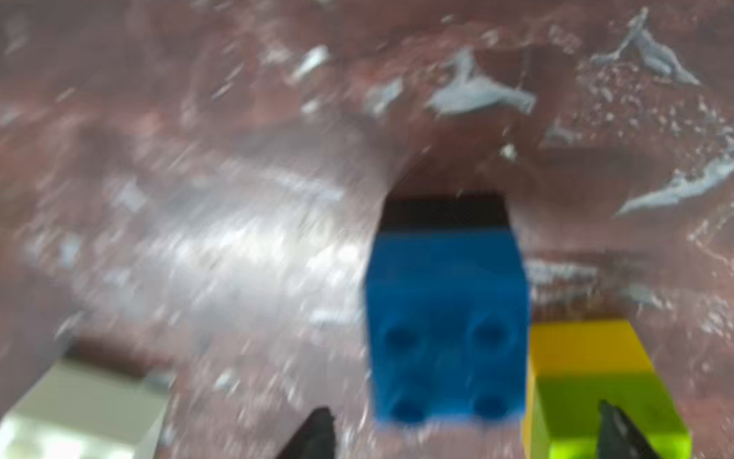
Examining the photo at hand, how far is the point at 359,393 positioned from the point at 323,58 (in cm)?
9.5

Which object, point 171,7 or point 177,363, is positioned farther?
point 177,363

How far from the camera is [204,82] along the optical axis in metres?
0.116

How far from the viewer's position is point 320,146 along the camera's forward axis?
0.391ft

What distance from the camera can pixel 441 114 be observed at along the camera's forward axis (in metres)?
0.111

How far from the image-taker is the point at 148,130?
0.124 meters

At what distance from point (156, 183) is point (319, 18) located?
0.058m

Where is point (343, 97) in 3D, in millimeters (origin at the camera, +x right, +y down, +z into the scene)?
(-5, -30, 113)

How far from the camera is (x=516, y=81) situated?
4.10 inches

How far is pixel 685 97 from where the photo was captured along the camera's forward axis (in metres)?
0.099

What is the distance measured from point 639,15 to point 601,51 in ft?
0.037

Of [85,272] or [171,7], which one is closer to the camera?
[171,7]

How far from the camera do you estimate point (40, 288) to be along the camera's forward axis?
14.9cm

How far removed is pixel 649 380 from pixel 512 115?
0.236 feet

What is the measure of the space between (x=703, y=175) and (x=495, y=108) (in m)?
0.059

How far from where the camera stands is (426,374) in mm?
94

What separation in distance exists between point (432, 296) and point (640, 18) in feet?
0.251

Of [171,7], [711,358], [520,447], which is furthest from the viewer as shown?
[520,447]

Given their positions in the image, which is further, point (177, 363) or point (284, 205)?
point (177, 363)

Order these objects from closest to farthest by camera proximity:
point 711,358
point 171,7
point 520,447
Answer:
point 171,7, point 711,358, point 520,447

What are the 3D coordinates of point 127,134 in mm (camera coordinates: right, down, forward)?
(-56, -23, 125)

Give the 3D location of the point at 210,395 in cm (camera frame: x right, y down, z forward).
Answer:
(-4.4, 4.5, 16.0)

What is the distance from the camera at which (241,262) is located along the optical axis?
0.137m
